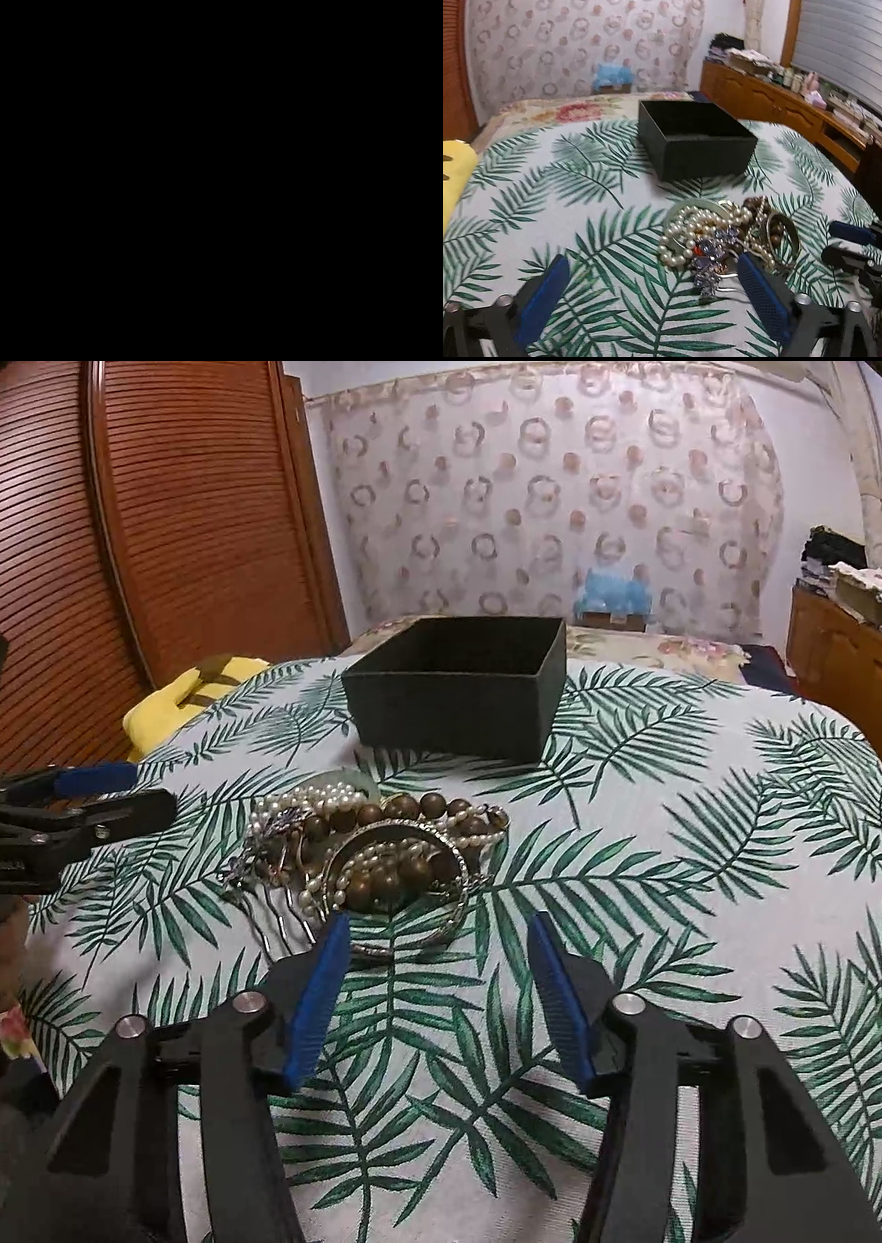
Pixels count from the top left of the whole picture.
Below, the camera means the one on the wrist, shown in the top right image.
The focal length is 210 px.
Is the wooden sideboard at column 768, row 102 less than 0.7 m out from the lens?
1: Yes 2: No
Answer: 2
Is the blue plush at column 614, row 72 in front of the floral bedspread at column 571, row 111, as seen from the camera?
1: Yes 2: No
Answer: 2
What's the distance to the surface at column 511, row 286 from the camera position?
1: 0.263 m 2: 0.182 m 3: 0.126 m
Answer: 3
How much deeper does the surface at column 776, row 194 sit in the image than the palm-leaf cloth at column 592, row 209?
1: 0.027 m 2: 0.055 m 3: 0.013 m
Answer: 2
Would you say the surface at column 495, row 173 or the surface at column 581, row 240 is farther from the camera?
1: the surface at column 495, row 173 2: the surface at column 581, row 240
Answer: 1
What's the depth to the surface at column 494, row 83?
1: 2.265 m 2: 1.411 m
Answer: 2
